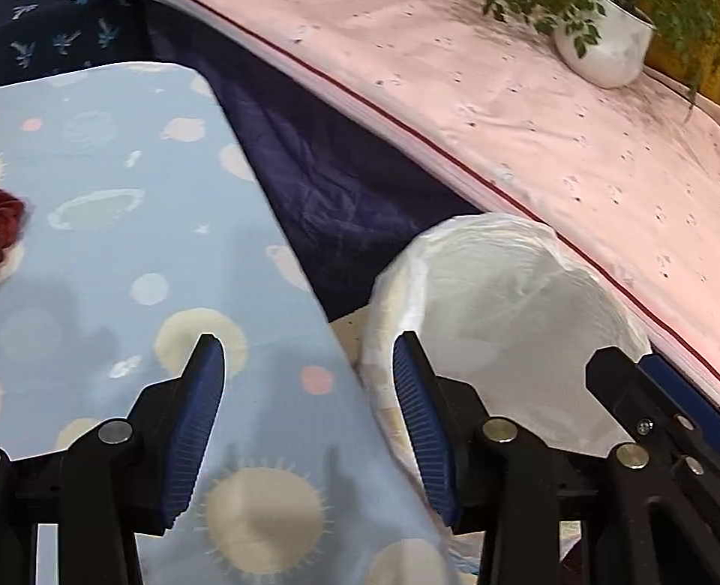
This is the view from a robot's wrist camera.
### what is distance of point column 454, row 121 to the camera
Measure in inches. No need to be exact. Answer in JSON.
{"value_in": 16}

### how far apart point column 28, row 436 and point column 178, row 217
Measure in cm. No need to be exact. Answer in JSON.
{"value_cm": 18}

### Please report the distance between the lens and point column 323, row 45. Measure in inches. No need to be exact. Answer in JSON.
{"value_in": 16}

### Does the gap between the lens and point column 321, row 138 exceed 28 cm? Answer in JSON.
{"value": true}

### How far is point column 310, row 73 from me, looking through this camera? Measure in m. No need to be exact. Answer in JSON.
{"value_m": 0.41}

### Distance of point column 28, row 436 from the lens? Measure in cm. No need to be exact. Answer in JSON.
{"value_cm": 20}

